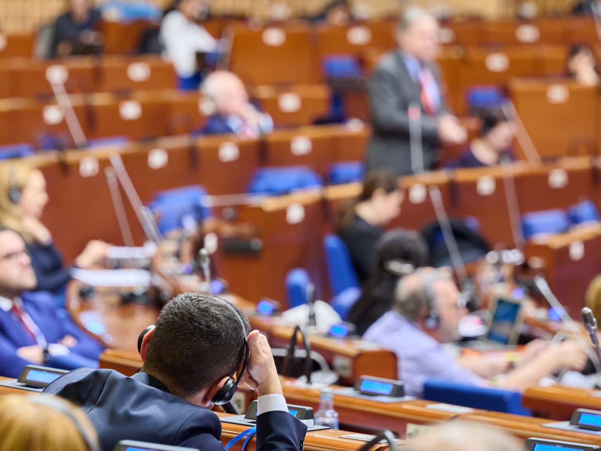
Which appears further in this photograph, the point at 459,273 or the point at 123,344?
the point at 459,273

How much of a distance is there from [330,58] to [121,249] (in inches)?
283

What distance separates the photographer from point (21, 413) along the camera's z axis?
2450mm

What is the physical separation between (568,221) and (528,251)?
2.38 m

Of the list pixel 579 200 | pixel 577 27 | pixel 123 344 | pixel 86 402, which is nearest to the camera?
pixel 86 402

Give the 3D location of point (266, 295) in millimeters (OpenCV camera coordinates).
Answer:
(-157, 324, 9881)

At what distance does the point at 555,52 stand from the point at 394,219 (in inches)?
258

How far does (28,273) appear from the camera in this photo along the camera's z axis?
6833mm

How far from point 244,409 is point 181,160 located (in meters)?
6.33

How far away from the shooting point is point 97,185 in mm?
10454

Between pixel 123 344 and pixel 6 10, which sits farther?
pixel 6 10

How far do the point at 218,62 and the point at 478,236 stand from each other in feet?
17.6

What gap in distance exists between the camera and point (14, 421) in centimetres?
243

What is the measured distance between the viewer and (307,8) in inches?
992

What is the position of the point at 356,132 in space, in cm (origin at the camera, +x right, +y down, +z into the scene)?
(35, -58, 1340)

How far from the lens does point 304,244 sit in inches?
408

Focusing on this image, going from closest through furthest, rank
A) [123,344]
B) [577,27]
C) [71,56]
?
[123,344], [71,56], [577,27]

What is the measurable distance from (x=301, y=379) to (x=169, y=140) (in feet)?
21.3

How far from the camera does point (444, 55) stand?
16670 mm

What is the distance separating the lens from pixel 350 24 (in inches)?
715

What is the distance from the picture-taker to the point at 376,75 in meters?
11.9

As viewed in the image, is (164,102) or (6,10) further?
(6,10)

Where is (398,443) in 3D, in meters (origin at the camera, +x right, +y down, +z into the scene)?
(0.17, 0.37, 3.67)
